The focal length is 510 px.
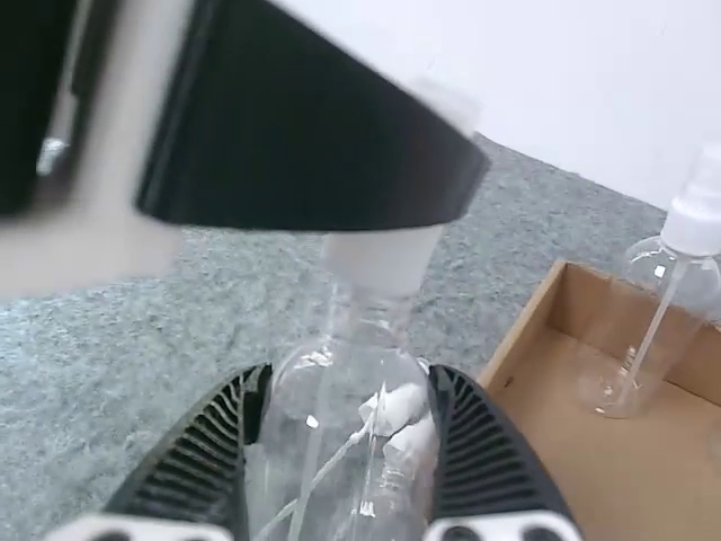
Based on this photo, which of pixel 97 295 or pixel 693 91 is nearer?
pixel 97 295

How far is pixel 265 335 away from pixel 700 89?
42.6cm

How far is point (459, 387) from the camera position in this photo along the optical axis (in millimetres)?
117

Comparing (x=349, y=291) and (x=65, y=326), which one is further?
(x=65, y=326)

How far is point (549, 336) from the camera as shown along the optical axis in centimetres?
33.6

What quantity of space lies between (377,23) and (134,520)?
650mm

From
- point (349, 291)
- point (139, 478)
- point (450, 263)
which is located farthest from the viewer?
point (450, 263)

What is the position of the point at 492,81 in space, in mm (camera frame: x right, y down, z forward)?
(135, -211, 566)

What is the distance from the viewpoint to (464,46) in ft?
1.86

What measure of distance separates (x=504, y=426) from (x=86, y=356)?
262 millimetres

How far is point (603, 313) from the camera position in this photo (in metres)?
0.28

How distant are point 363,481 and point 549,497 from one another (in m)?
0.05

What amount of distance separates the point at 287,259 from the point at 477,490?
0.904 feet

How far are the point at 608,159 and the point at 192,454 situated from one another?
1.741 ft

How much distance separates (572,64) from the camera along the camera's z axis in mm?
504

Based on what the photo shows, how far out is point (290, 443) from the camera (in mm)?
121

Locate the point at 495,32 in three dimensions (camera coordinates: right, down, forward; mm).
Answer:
(131, -252, 538)

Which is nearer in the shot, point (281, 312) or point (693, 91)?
point (281, 312)

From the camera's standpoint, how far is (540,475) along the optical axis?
0.285 ft

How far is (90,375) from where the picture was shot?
276 mm

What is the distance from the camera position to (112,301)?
314mm

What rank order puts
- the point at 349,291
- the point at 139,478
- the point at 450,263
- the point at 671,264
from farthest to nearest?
1. the point at 450,263
2. the point at 671,264
3. the point at 349,291
4. the point at 139,478

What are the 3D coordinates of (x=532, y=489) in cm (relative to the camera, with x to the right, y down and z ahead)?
(2.7, 3.6, 8.4)
